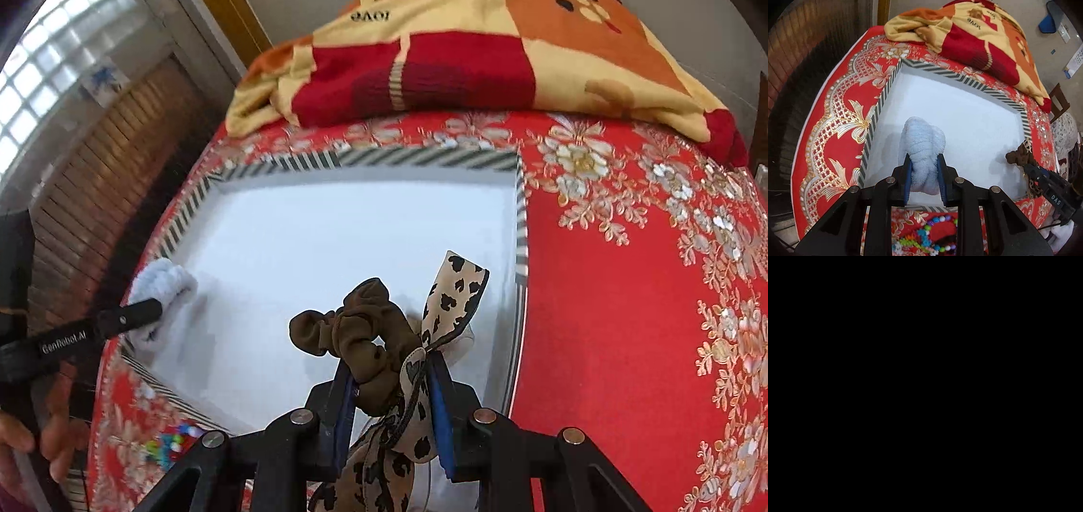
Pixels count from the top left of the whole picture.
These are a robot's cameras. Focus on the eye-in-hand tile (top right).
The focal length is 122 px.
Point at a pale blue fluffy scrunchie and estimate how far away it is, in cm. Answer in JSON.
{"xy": [923, 142], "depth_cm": 11.5}
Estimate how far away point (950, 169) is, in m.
0.092
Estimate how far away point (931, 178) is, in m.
0.109
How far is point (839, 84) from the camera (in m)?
0.184
